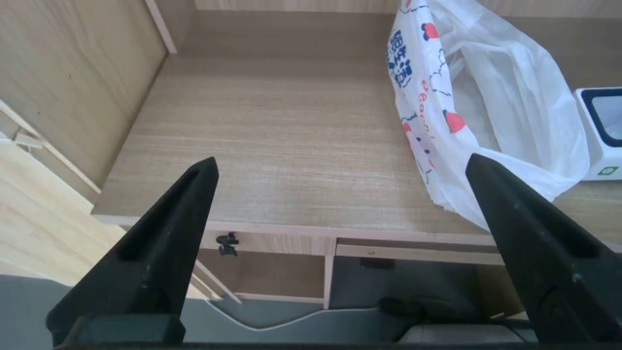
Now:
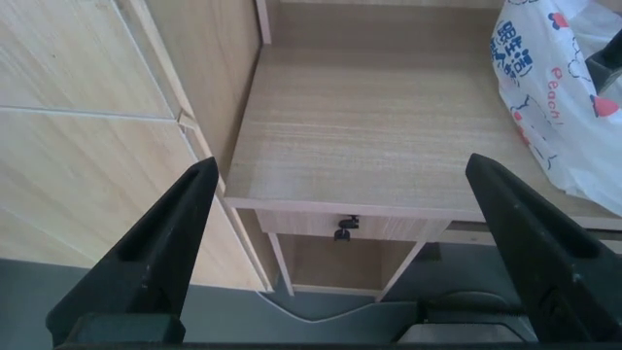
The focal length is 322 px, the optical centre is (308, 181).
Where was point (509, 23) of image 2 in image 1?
[399, 32]
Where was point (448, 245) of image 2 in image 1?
hidden
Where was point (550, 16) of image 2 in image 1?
[423, 26]
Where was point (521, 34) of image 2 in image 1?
[406, 44]
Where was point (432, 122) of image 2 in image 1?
[322, 134]
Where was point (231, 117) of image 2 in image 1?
[116, 130]
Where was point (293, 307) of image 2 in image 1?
[241, 315]
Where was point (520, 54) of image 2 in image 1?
[403, 65]
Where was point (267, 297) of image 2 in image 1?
[215, 305]
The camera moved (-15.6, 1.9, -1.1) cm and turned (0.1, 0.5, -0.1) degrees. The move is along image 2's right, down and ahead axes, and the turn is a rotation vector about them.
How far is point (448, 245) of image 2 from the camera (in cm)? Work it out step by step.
In image 1: hidden, so can't triangulate
Depth ≈ 101.5 cm
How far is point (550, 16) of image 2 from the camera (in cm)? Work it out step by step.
In image 1: (423, 26)
Lens distortion: small
Without the rotation = (423, 26) rotated by (-0.1, -0.5, 0.1) degrees = (420, 27)
Disparity in x = 420 - 550 = -130 px
Pixels from centre = 420 - 308 = 112 px
Depth = (focal length · move right - pixels from centre · move ahead) / disparity = (322 · (-15.6) - 112 · (-1.1)) / (-130) = (-5023.2 - (-123.2)) / (-130) = -4900 / (-130) = 37.7 cm
